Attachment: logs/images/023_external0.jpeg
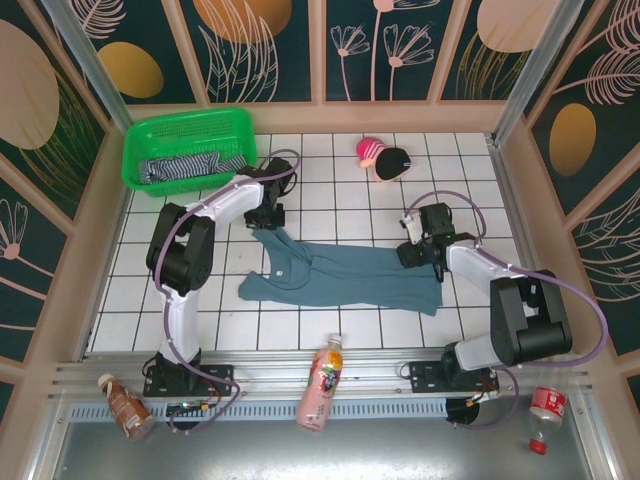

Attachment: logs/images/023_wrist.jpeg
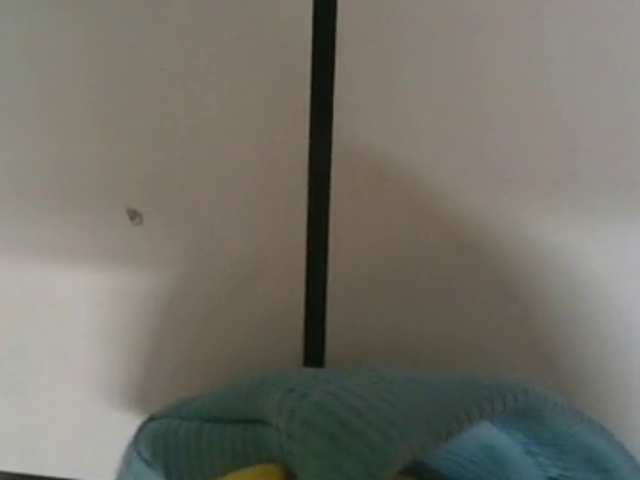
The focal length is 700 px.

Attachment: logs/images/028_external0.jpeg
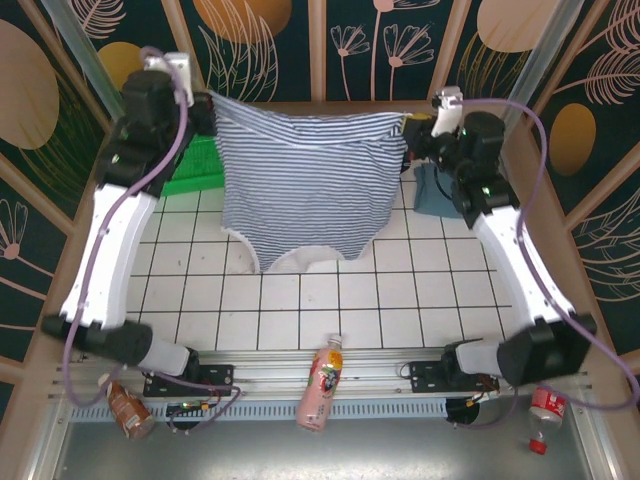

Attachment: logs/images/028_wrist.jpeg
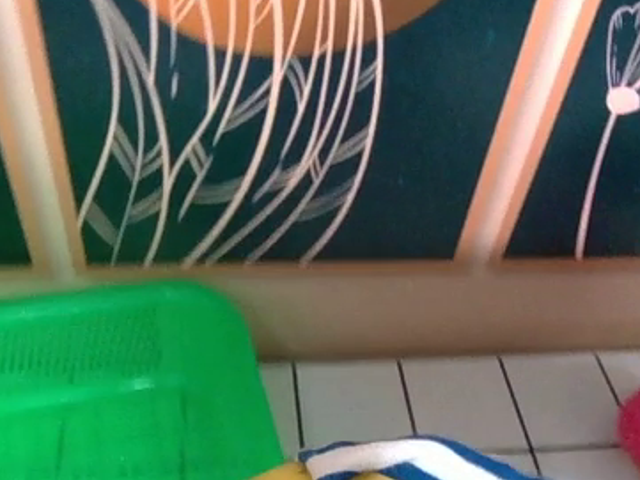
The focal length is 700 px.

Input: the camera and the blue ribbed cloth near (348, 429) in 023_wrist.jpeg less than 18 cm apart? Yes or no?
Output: yes
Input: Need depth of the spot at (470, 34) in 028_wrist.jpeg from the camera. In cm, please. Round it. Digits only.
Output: 46
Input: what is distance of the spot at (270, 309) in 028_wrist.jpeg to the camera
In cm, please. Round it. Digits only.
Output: 62
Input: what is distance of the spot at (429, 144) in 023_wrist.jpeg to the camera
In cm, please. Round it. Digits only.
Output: 11
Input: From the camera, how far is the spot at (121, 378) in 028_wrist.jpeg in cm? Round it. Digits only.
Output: 60
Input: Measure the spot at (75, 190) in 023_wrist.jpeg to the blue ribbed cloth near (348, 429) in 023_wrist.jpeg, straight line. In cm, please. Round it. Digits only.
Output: 7
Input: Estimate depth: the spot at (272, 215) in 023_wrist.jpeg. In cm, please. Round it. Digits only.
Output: 12
